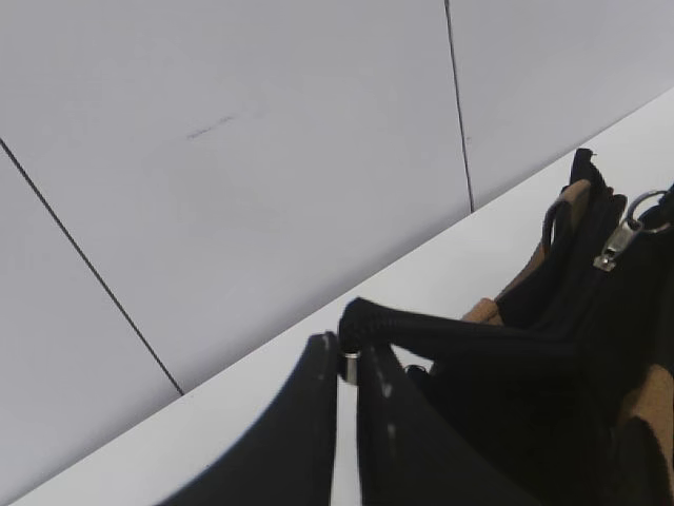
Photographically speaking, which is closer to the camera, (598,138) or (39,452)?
(39,452)

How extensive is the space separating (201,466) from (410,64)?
1.342ft

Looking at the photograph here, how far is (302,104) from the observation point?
1.518 feet

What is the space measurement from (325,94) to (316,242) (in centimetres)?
15.2

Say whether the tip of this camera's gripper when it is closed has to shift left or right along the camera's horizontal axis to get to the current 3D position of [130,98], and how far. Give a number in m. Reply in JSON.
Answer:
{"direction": "left", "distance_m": 0.156}

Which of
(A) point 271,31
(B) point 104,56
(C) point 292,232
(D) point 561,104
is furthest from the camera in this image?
(D) point 561,104

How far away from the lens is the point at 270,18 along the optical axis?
415 millimetres

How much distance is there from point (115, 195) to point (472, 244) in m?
0.369

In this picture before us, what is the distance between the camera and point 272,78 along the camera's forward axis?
0.437m

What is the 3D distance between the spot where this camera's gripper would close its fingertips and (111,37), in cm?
34.0

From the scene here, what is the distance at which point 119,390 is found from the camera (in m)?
0.484

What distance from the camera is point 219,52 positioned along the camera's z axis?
1.332 ft

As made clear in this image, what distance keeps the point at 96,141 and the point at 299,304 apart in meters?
0.263

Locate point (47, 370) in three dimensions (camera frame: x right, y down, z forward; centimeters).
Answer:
(-24.3, 11.3, 44.0)

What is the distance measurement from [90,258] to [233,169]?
0.449ft

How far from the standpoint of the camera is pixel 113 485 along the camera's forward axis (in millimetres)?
446

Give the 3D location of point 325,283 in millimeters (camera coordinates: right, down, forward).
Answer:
(-12, 52, 566)

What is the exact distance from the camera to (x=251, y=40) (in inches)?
16.35

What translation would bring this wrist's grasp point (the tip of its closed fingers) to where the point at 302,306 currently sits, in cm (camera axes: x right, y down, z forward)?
(-4.0, 4.1, 44.3)

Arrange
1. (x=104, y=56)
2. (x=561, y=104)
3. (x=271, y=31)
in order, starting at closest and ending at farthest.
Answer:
(x=104, y=56) < (x=271, y=31) < (x=561, y=104)

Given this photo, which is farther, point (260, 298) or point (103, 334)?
point (260, 298)

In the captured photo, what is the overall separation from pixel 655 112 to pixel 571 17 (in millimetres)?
217

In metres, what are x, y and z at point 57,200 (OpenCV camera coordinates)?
(-0.210, -0.026, 0.392)

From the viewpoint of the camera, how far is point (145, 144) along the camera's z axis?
1.336 ft

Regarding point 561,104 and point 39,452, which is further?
point 561,104

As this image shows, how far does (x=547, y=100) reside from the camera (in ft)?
2.059

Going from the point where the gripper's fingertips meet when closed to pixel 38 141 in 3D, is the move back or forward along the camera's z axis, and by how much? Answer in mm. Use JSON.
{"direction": "forward", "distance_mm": 249}
